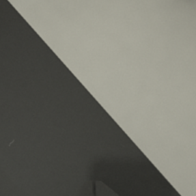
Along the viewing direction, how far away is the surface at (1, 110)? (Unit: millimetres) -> I'd say 145 mm.
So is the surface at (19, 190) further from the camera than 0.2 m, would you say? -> No.
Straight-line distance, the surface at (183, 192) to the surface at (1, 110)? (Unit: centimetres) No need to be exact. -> Estimated: 105 cm.
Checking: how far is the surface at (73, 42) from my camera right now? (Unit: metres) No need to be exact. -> Looks like 1.25 m.
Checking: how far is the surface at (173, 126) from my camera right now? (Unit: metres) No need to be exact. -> I'd say 1.14 m.
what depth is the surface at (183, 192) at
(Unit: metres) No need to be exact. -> About 0.99 m from the camera.
